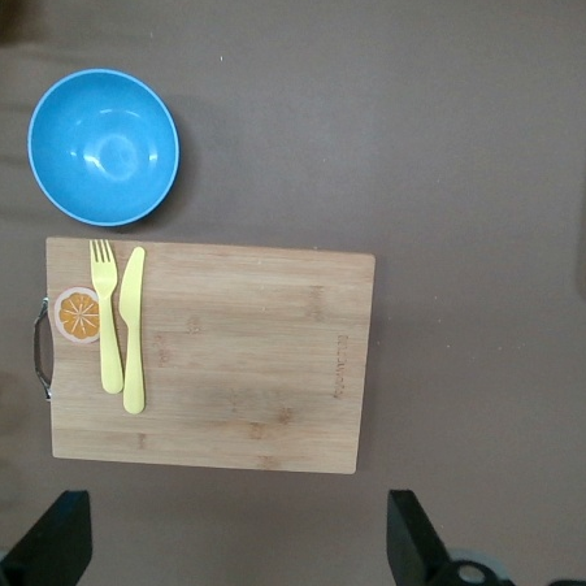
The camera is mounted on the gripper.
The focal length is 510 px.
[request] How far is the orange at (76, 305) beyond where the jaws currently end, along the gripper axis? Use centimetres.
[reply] 34.6 cm
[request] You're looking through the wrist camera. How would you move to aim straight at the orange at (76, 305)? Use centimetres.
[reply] left by 18.8 cm, then up by 3.7 cm
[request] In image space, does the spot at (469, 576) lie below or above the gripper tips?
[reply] below
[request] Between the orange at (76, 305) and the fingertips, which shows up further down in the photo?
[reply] the fingertips
